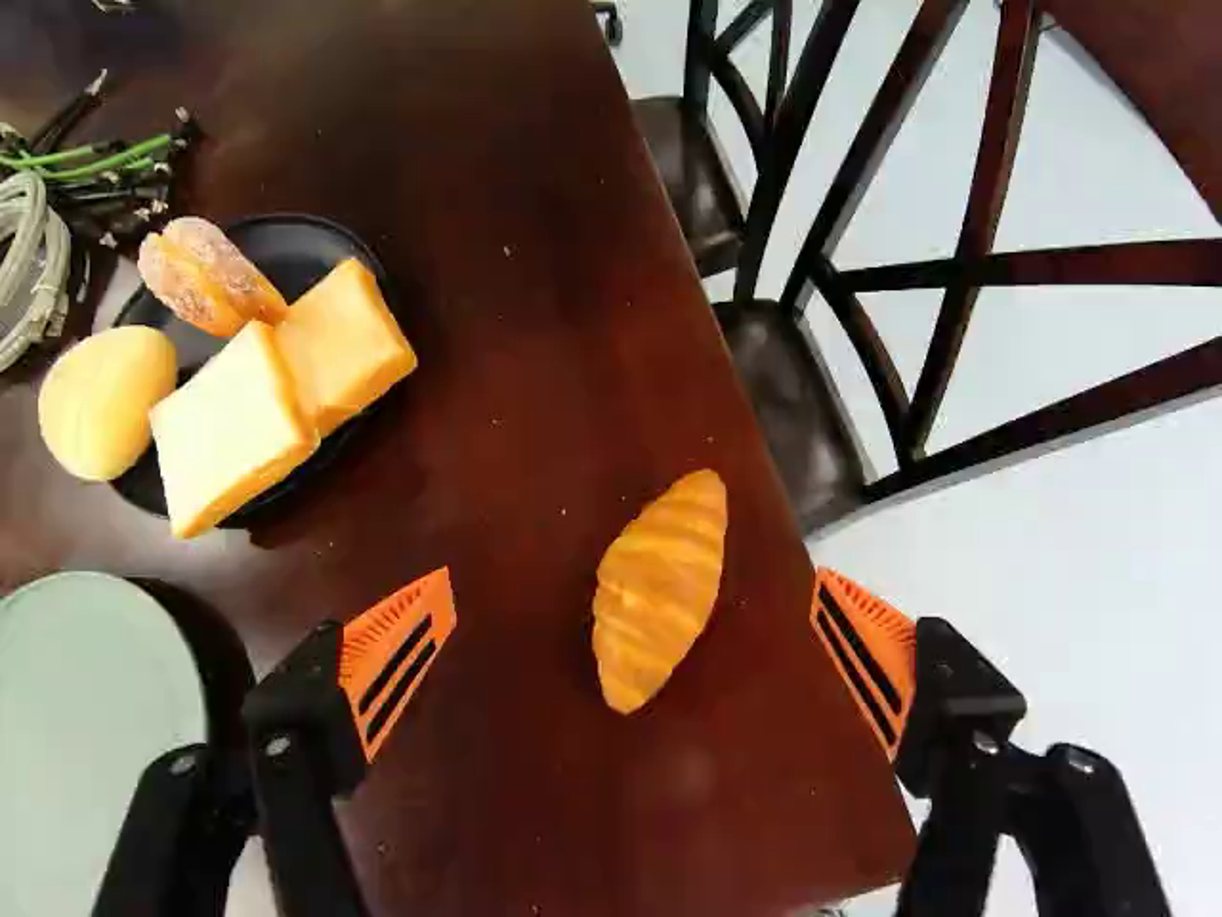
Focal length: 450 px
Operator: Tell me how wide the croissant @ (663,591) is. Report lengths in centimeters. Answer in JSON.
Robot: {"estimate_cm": 6.6}
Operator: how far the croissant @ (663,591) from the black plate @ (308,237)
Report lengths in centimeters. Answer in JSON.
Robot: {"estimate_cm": 40.1}
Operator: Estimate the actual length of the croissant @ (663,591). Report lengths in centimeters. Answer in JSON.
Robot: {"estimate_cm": 12.7}
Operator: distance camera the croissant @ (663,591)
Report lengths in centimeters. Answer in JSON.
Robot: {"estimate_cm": 23.9}
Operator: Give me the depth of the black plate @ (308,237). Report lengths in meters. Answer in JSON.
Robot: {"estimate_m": 0.363}
